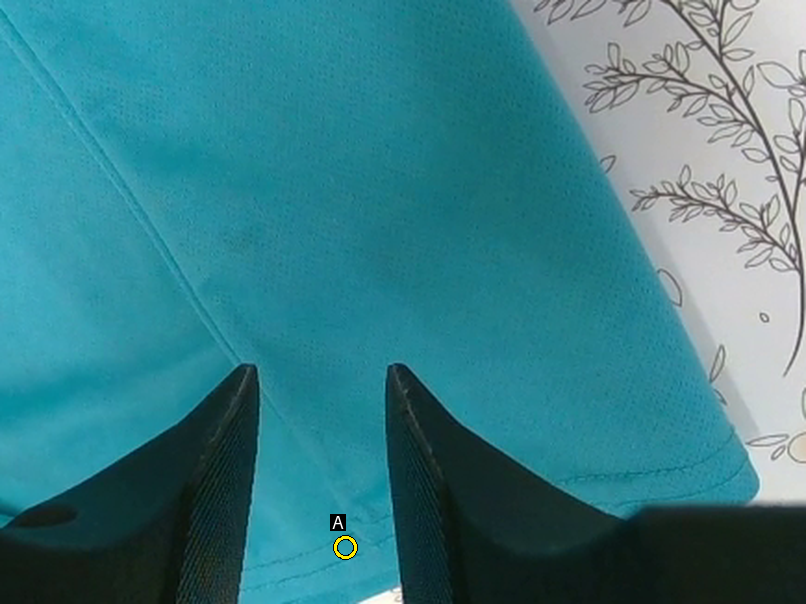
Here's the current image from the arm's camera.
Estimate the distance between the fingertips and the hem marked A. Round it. Roughly 0.11 m
